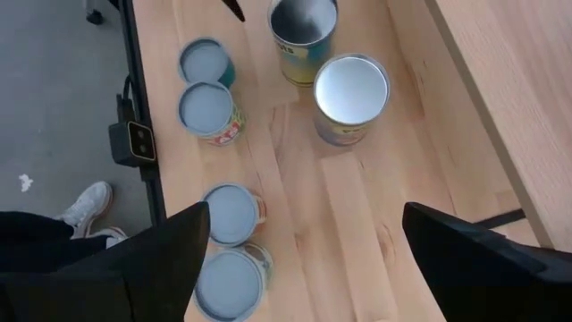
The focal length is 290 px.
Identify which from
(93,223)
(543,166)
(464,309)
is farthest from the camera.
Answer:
(93,223)

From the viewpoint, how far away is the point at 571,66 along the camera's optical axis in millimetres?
192

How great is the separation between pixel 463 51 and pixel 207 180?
289 mm

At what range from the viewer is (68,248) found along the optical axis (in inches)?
36.77

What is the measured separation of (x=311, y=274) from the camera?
330mm

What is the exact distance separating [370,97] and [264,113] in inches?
5.81

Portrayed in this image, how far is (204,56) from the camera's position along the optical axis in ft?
1.164

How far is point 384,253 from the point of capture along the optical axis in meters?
0.325

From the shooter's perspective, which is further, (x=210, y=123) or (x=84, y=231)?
(x=84, y=231)

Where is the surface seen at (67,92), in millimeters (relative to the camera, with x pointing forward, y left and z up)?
(1334, 1000, 328)

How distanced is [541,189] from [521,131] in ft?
0.125

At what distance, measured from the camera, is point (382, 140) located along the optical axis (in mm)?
344

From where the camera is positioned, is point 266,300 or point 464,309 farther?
point 266,300

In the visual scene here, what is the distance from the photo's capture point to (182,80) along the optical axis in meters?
0.348

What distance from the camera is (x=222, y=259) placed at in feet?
0.874

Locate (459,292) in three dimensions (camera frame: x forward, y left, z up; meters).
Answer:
(0.079, -0.048, -0.035)

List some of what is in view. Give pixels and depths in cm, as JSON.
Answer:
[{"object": "table", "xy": [304, 219], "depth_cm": 34.0}, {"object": "silver-topped cans", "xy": [351, 89], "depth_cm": 26.2}]

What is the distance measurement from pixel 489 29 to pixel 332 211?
22.1cm
